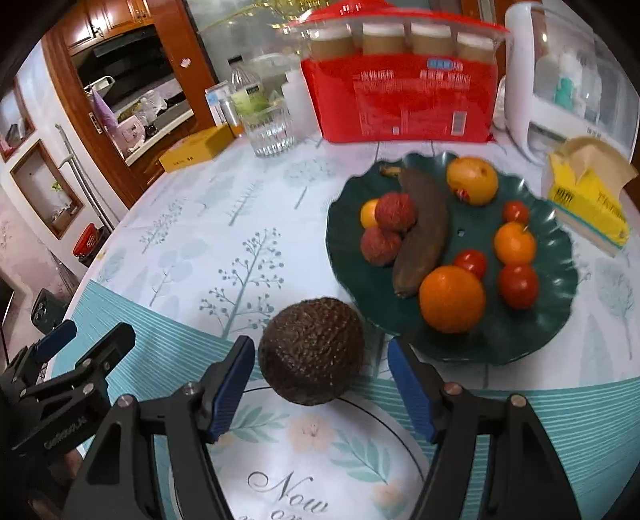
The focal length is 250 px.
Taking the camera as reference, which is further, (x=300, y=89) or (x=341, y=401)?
(x=300, y=89)

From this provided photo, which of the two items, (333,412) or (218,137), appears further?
(218,137)

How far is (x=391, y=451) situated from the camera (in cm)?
12.0

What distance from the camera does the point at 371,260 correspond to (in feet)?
0.608

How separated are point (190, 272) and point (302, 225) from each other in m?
0.139

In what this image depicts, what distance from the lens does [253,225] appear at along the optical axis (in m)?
0.273

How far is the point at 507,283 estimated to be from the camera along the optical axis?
14.1 centimetres

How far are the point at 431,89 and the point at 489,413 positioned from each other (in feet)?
1.168

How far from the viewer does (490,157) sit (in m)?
0.271

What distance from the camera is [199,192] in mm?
367

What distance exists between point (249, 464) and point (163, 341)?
14.9cm

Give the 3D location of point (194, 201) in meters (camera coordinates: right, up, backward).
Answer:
(-0.208, 0.120, -0.350)

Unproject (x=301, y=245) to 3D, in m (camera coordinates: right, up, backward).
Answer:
(-0.019, 0.029, -0.237)

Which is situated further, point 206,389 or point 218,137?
point 218,137

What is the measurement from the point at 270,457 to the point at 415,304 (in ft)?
0.492

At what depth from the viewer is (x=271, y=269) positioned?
22.7cm

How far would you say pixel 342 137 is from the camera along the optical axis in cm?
33.6

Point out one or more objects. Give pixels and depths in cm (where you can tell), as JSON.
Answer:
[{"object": "dark bumpy avocado", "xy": [311, 351], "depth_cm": 11.6}, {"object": "yellow tissue pack", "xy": [588, 204]}, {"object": "round placemat", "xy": [303, 459], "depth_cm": 12.7}, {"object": "dark green plate", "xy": [556, 320]}, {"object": "brown banana", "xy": [423, 248], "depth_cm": 16.4}, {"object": "glass", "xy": [272, 128]}]
